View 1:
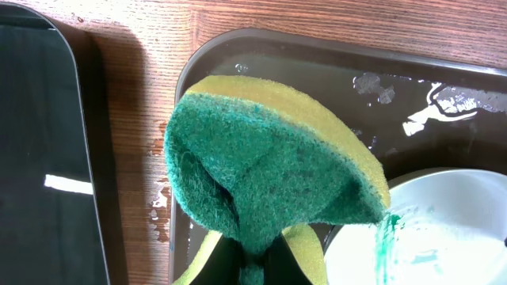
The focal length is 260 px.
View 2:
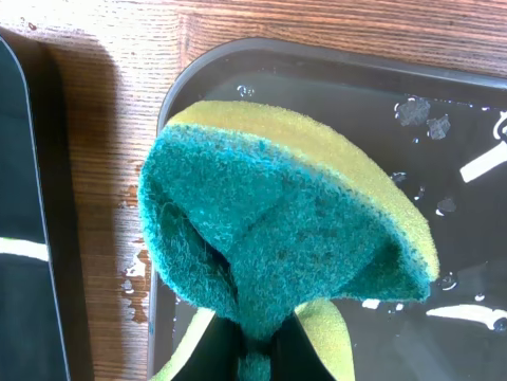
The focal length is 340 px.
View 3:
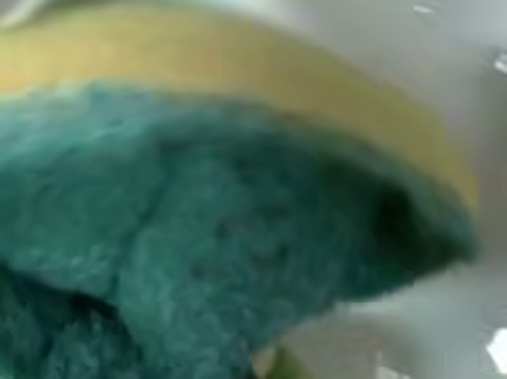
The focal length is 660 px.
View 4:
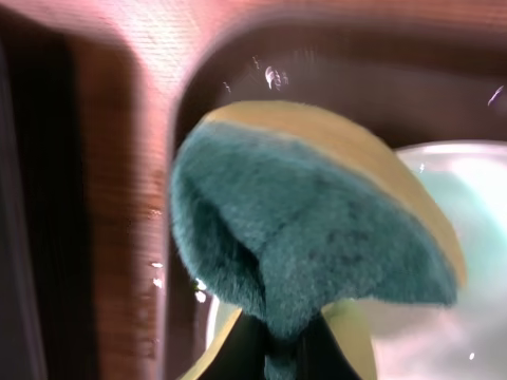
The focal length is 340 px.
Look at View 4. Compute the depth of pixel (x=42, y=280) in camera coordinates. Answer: About 151 millimetres.
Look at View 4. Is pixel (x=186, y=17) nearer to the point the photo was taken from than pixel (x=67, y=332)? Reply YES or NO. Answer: YES
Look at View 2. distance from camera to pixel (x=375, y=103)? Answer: Around 173 millimetres.
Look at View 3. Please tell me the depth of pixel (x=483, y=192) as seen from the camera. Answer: About 113 millimetres.
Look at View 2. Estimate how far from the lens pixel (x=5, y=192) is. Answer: Its depth is about 184 millimetres.
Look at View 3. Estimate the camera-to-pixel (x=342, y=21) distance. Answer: I'd estimate 100 millimetres.
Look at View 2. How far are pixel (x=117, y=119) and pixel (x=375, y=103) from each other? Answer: 131 millimetres
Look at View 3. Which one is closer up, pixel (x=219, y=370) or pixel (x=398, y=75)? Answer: Should be pixel (x=219, y=370).
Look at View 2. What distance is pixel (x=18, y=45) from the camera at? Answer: It's 137 millimetres away.
